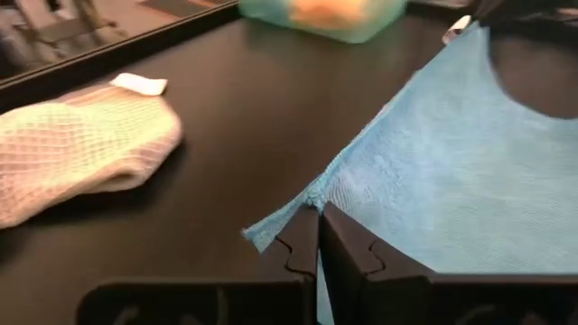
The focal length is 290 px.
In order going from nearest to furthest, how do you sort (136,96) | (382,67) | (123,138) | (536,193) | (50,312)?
(50,312) < (536,193) < (123,138) < (136,96) < (382,67)

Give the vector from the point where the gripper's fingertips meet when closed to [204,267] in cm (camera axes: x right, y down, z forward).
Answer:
(-6.5, 4.5, 7.3)

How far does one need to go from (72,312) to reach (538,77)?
49.9 centimetres

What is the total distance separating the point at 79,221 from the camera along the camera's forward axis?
20.9cm

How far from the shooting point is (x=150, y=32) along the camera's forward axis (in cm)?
42.6

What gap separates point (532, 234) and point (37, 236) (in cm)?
33.5

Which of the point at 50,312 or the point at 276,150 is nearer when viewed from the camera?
the point at 50,312

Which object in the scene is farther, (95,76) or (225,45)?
(225,45)

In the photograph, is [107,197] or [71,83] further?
[71,83]

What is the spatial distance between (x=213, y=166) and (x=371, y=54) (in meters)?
0.278

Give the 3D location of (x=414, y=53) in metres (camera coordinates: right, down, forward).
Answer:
(0.170, -0.153, 0.399)

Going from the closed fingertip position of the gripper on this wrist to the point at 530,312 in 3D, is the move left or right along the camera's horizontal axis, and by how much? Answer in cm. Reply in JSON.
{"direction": "right", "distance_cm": 2.0}

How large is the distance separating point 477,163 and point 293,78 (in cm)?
21.7

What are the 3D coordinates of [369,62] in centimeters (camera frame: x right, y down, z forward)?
(10.3, -13.4, 38.2)

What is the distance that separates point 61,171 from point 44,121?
5.6 centimetres

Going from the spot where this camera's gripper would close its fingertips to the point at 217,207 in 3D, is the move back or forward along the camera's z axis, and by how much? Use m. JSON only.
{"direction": "forward", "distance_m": 0.107}

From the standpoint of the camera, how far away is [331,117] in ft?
0.969

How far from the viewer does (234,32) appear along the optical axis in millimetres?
466

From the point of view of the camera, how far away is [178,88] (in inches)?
13.42

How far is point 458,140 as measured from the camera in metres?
0.258

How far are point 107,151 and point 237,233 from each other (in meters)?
0.139

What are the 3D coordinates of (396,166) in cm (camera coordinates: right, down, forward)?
(8.2, 0.1, 23.0)

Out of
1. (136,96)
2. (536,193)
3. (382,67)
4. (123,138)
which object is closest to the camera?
(536,193)

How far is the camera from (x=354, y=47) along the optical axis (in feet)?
1.370

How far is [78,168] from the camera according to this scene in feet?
0.746

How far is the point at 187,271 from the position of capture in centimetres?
18.2

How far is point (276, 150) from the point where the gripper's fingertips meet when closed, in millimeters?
157
